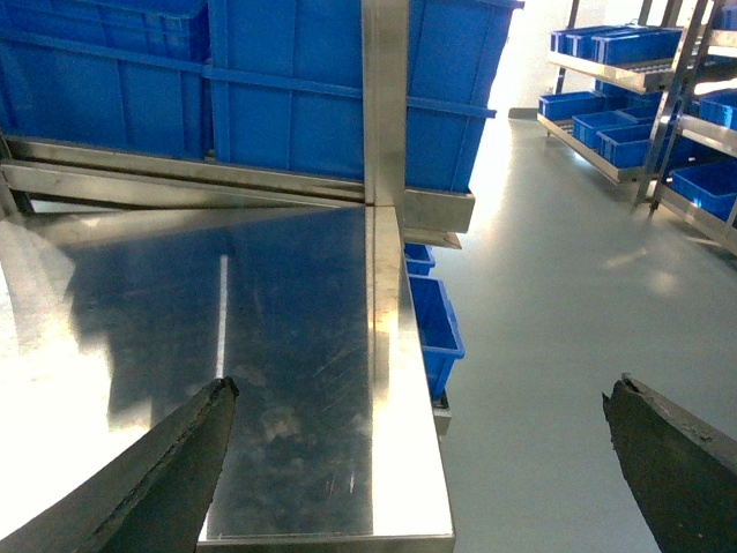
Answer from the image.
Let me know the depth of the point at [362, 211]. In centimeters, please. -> I'd estimate 74.9 centimeters.
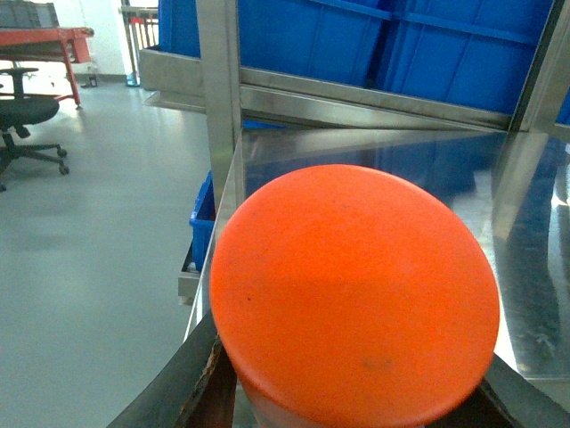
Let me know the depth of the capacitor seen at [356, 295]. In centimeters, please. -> I'd estimate 6.3 centimeters.
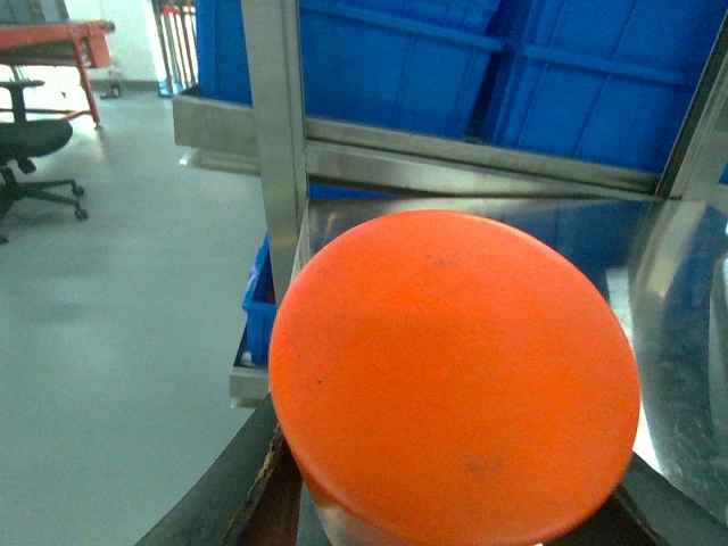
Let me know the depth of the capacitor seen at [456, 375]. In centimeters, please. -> I'd estimate 6.1 centimeters.
